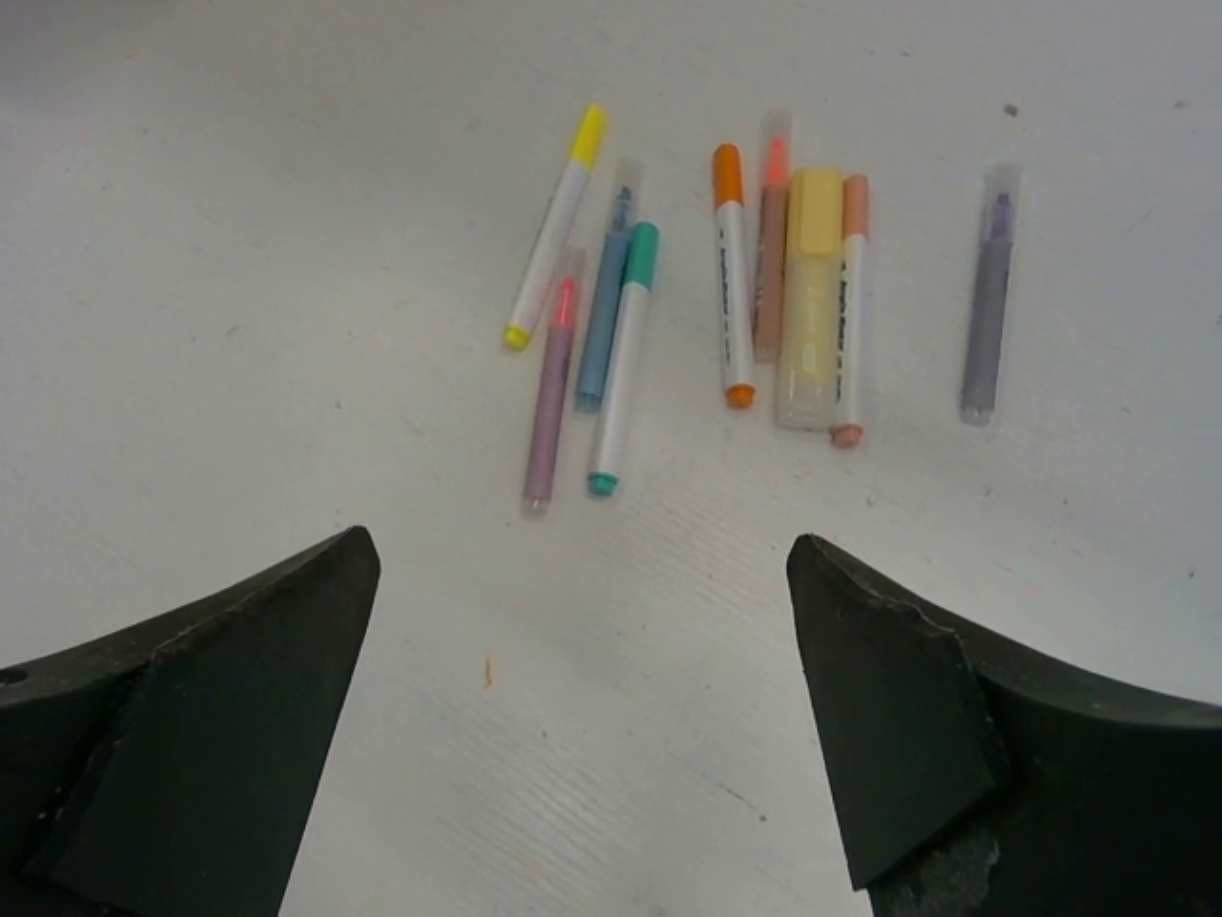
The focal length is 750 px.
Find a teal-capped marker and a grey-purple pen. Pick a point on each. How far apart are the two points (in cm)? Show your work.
Teal-capped marker: at (642, 256), depth ≈ 32.9 cm
Grey-purple pen: at (554, 381), depth ≈ 32.0 cm
Difference across the image ≈ 6.7 cm
Depth difference = 32.9 - 32.0 = 0.9 cm
Straight-line distance = sqrt(difference across the image^2 + depth difference^2) = sqrt(6.7^2 + 0.9^2) = 6.8 cm
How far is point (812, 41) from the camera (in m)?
0.356
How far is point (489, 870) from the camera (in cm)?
28.7
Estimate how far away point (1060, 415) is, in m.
0.308
